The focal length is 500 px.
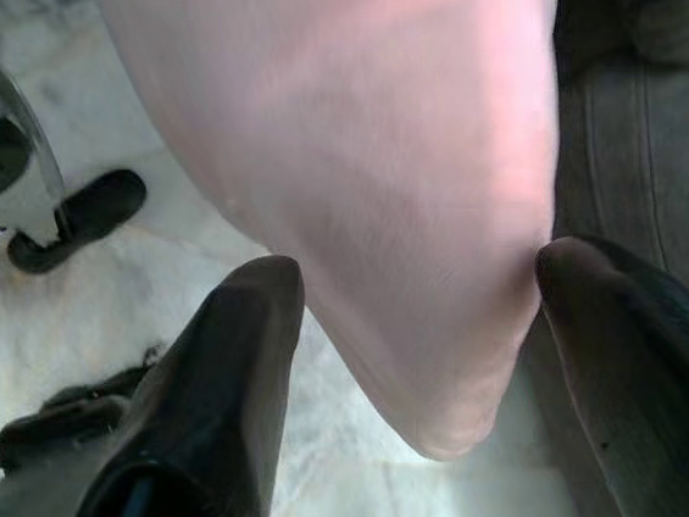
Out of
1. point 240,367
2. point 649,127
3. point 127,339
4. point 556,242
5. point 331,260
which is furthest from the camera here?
point 127,339

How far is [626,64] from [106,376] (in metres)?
0.705

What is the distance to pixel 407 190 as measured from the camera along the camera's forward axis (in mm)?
100

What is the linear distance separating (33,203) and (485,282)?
1.418ft

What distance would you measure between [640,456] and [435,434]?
0.064 m

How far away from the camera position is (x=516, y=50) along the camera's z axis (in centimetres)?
9.3

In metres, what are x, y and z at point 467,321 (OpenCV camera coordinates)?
(0.025, 0.013, 0.102)

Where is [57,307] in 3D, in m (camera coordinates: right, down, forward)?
(-0.411, 0.071, 0.698)

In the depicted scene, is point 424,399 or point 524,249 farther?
point 424,399

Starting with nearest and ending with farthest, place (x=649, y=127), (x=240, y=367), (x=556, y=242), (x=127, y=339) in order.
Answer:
1. (x=240, y=367)
2. (x=556, y=242)
3. (x=649, y=127)
4. (x=127, y=339)

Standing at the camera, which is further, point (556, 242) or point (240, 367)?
point (556, 242)

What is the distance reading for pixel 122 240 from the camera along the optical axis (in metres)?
0.690

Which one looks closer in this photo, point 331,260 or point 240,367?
point 240,367

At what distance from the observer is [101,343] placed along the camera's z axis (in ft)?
2.262

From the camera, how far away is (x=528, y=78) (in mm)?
95

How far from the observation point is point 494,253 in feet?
0.314

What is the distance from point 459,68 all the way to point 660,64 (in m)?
0.359

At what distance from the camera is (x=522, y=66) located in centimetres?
9.4

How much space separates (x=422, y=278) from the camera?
0.103 m

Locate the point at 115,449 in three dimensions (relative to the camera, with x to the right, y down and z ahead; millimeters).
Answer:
(-27, 22, 57)

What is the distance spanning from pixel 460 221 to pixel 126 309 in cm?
67.9

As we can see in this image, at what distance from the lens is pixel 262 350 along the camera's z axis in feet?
0.215
